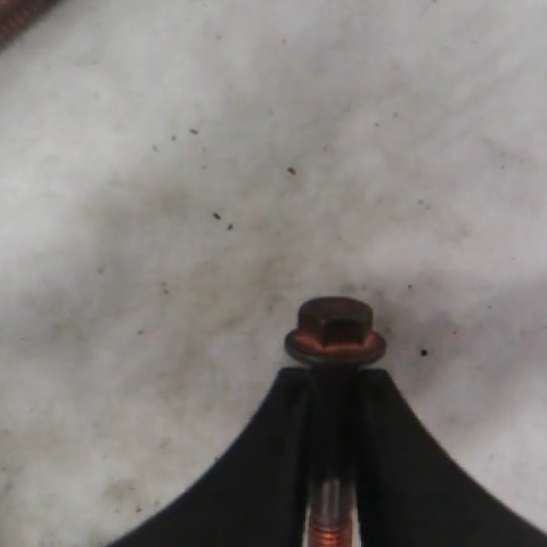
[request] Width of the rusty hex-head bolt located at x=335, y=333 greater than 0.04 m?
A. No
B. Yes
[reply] A.
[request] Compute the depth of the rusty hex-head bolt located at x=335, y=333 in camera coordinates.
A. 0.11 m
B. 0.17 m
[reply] A.
